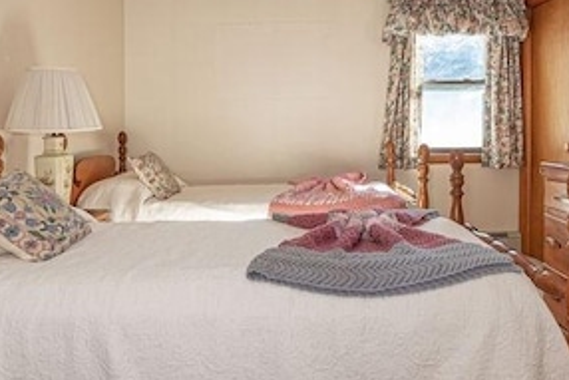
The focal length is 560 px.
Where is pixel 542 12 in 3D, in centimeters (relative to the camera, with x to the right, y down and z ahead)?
(210, -144, 441)

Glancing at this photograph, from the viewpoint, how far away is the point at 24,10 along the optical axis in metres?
3.21

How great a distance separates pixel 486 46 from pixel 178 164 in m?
2.87

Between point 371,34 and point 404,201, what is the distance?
2.03 meters

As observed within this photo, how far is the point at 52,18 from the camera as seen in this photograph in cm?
356

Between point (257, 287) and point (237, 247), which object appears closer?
point (257, 287)

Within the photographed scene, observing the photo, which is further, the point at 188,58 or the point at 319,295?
the point at 188,58

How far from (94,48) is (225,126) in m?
1.25

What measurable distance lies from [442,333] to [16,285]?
1177mm

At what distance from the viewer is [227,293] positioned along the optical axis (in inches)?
61.3

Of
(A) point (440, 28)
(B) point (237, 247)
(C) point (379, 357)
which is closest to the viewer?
(C) point (379, 357)

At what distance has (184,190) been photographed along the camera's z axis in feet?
13.6

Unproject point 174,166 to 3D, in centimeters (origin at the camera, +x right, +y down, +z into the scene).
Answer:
(-96, -22, 500)

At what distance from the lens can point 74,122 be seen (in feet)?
9.29

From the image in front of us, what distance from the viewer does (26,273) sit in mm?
1710

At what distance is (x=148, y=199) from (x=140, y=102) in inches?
63.3

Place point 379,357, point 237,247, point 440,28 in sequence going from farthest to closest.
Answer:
1. point 440,28
2. point 237,247
3. point 379,357

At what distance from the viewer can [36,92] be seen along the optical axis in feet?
9.18

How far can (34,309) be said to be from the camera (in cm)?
156

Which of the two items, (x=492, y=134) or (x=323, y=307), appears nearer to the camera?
(x=323, y=307)

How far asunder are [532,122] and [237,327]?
3992 mm

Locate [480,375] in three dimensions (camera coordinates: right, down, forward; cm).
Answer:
(51, 48, 146)

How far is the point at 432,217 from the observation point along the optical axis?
2468 millimetres
